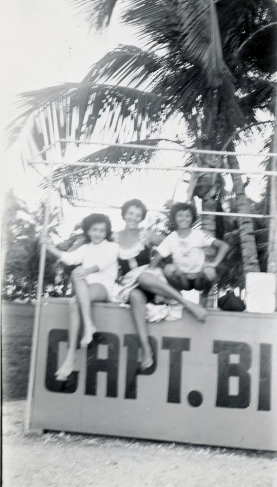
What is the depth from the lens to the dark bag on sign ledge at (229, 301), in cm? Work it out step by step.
Opposite edges: (217, 305), (245, 305)
True span across the view: about 18.0 cm
Apparent span = 245 - 217 = 28 px
Focal length: about 530 px
Distance = focal length * true span / apparent span = 530 * 18.0 / 28 = 340.7 cm
